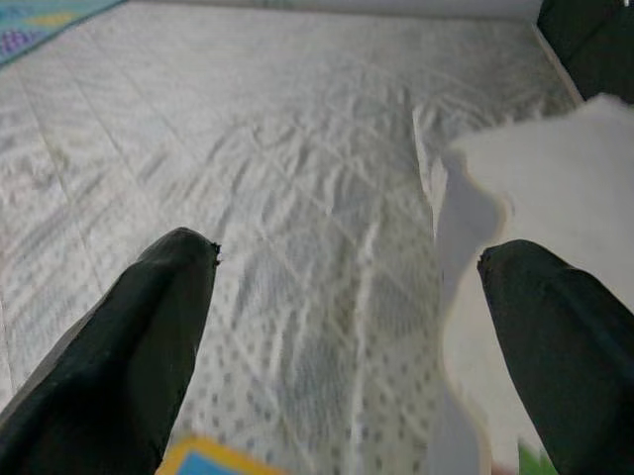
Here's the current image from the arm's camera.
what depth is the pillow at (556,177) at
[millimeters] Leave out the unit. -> 357
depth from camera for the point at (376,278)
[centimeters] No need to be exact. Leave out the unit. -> 47
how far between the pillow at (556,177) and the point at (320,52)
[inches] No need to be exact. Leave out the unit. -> 28
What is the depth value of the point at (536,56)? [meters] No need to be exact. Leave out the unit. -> 0.90
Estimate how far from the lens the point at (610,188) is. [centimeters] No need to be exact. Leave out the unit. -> 33
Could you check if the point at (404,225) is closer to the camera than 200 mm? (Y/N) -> N
